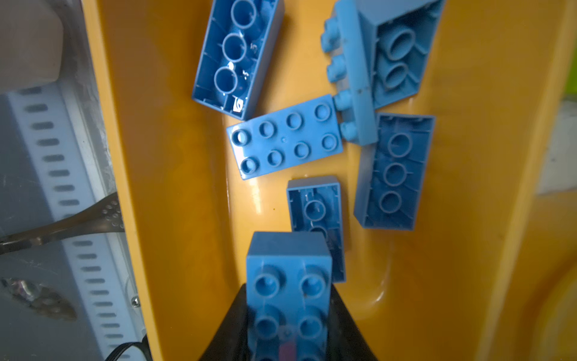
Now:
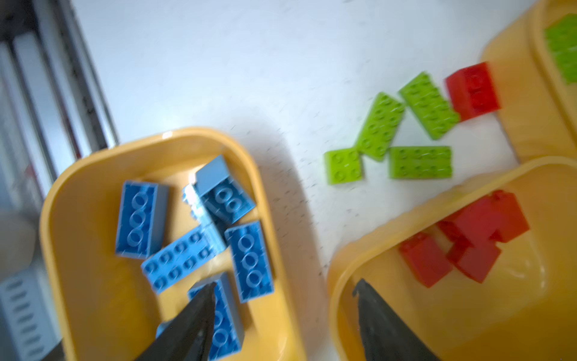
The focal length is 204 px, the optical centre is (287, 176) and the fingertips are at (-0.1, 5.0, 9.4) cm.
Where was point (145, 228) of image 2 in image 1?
[240, 69]
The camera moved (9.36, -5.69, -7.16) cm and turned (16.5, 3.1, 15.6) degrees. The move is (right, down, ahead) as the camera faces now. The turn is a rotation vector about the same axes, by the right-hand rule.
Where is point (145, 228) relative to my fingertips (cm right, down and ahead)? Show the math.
Match in image 1: (240, 69)
Lens distortion: small, but non-square pixels can throw off triangulation
Depth ≈ 19.2 cm
Right of the camera ≈ -13.5 cm
Down from the camera ≈ 4.6 cm
From the fingertips = (right, down, depth) - fingertips = (-13.5, 4.6, 19.2) - (-0.1, 5.0, 9.4) = (-13.4, -0.4, 9.8) cm
Between the fingers? no
